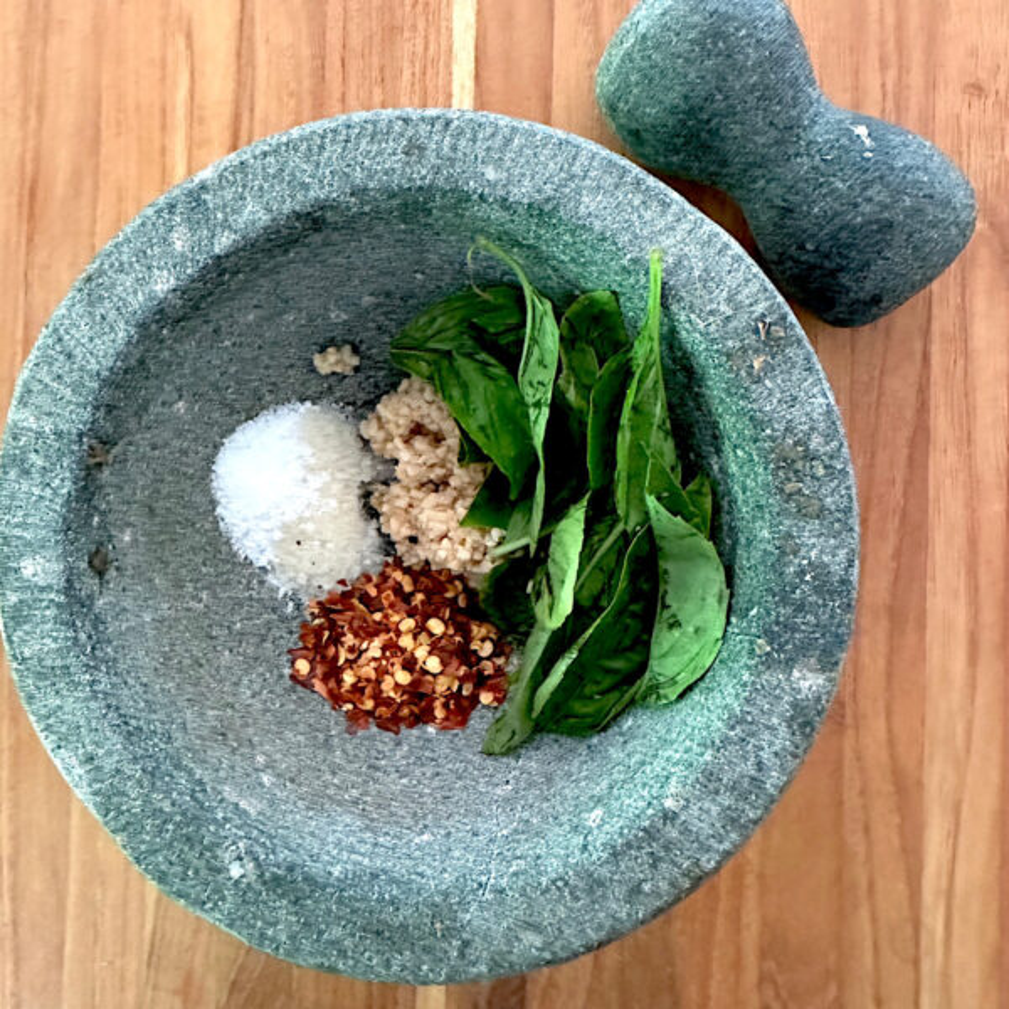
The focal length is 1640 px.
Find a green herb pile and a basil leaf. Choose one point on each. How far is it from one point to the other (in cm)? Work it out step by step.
Green herb pile: pixel (574, 498), depth ~ 38.9 cm
Basil leaf: pixel (533, 401), depth ~ 37.6 cm
Gap in the image plane ~ 2.4 cm
Depth gap = 38.9 - 37.6 = 1.3 cm
Total distance = sqrt(gap in the image plane**2 + depth gap**2) = sqrt(2.4**2 + 1.3**2) = 2.7 cm
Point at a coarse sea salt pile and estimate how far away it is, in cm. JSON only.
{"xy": [298, 498], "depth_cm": 40.8}
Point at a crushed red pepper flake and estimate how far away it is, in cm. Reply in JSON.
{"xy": [401, 651], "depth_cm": 41.0}
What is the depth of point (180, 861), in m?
0.355
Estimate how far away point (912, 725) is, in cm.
43.2
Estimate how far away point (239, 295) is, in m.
0.379
